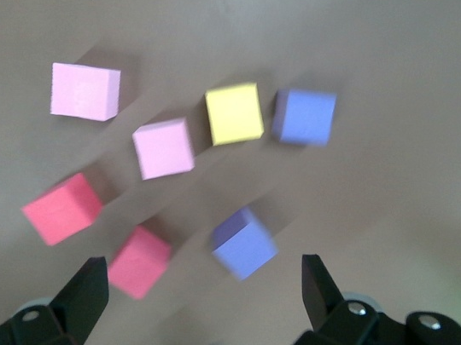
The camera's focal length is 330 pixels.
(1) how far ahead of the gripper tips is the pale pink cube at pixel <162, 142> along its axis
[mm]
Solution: 245
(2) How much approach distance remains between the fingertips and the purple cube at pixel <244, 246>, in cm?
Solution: 26.3
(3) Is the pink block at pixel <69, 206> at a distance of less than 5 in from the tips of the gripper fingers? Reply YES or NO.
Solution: NO.
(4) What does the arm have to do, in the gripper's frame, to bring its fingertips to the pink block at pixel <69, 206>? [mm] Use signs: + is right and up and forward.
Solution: (-181, -48, 240)
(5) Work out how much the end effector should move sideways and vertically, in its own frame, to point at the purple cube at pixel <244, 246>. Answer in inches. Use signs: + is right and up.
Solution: (1.5, -4.4)
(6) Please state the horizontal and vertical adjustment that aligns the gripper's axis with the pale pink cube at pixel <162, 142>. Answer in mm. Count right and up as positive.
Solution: (-65, 31)
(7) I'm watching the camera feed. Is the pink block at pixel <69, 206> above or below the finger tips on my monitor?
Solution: Above.
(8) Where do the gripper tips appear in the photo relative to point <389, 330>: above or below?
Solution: Above.
